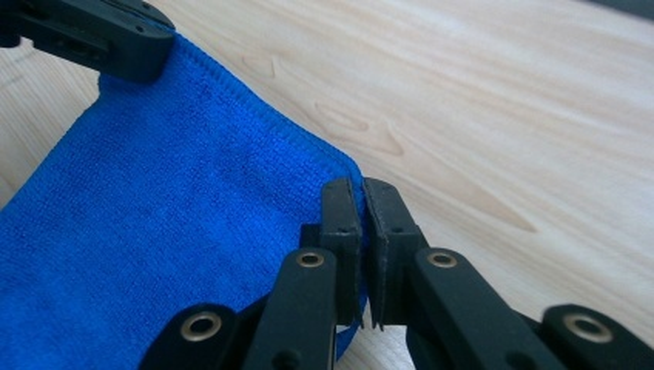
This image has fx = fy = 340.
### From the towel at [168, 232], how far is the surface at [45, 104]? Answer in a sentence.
distance from the towel at [168, 232] to the surface at [45, 104] is roughly 16.7 cm

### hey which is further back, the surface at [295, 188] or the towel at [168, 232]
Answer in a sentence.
As for the surface at [295, 188] and the towel at [168, 232], the farther away is the towel at [168, 232].

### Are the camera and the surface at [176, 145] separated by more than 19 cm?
Nope

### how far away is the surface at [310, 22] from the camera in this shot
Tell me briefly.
The depth at the surface at [310, 22] is 24.6 cm.

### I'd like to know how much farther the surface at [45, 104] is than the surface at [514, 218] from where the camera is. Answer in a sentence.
The difference in camera distance, the surface at [45, 104] minus the surface at [514, 218], is 6.3 cm.

